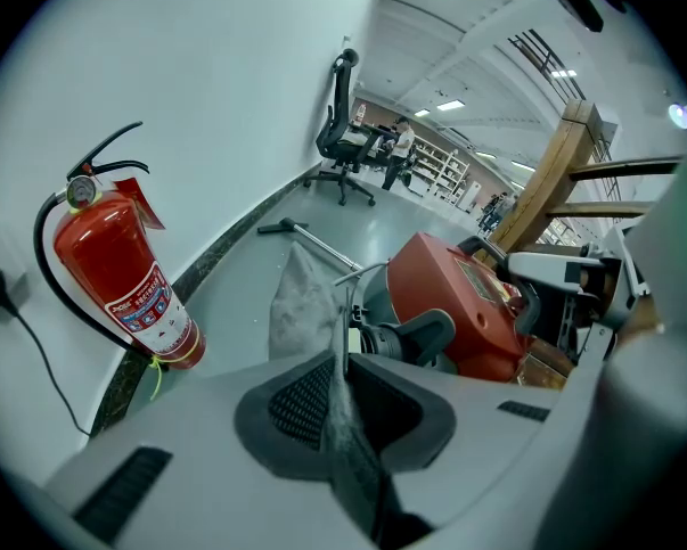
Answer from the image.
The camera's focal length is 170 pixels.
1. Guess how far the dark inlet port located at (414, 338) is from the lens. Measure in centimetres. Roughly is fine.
13 centimetres
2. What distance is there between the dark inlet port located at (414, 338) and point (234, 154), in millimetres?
680 millimetres
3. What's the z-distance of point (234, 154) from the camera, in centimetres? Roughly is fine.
43 centimetres
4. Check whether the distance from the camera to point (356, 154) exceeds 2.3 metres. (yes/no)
no
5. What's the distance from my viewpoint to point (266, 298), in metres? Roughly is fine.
0.54 metres
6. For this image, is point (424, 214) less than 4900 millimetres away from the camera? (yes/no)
yes
